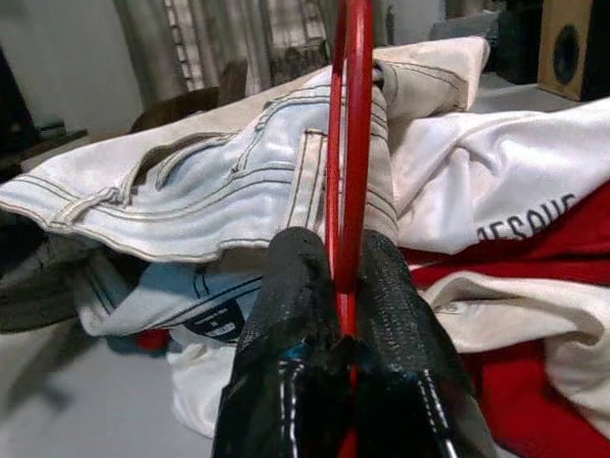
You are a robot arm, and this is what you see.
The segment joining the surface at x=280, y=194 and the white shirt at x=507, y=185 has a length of 10.9 centimetres.
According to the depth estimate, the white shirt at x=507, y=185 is 19.6 centimetres from the camera.
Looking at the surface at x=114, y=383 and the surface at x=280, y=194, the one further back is the surface at x=114, y=383.
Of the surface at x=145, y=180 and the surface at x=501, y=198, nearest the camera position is the surface at x=501, y=198.
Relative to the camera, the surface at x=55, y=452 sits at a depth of 24.1 centimetres.
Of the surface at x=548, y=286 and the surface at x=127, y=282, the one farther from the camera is the surface at x=127, y=282.
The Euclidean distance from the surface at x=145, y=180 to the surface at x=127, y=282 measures 9.0 centimetres.
